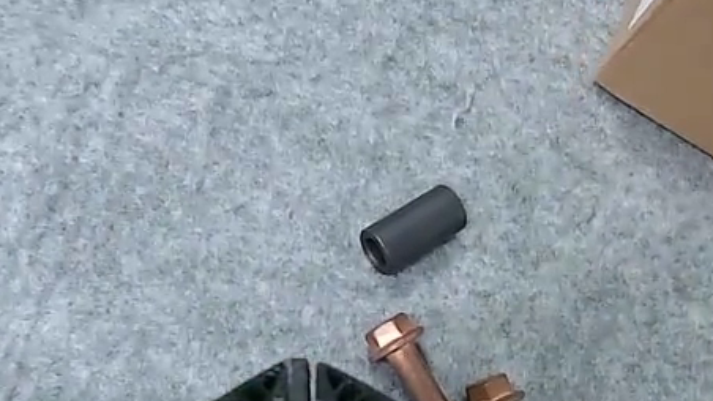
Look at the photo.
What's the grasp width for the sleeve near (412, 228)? About 1.8 cm.
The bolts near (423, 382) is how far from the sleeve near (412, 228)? About 5.1 cm apart.
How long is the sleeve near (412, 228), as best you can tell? It's 3.7 cm long.
